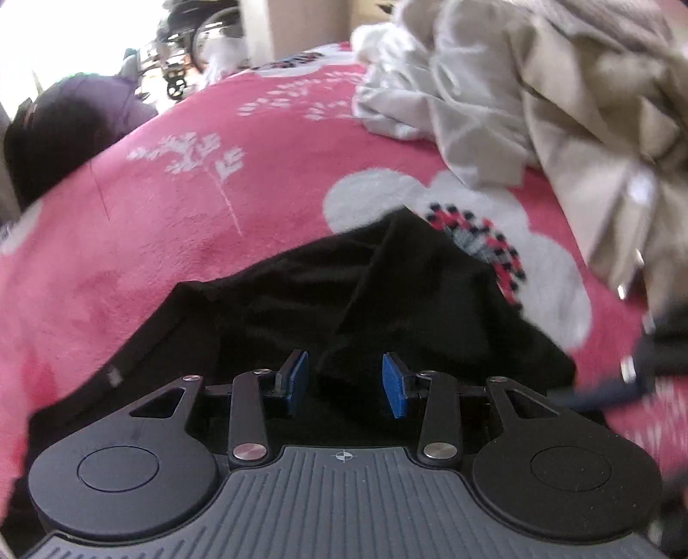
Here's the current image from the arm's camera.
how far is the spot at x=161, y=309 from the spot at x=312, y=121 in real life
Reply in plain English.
Around 0.26 m, point to point.
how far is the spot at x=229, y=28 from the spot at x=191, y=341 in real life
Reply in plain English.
Around 1.83 m, point to point.
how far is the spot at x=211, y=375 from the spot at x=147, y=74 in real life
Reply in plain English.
Around 2.18 m, point to point.
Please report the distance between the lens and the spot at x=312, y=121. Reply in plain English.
About 0.34 m.
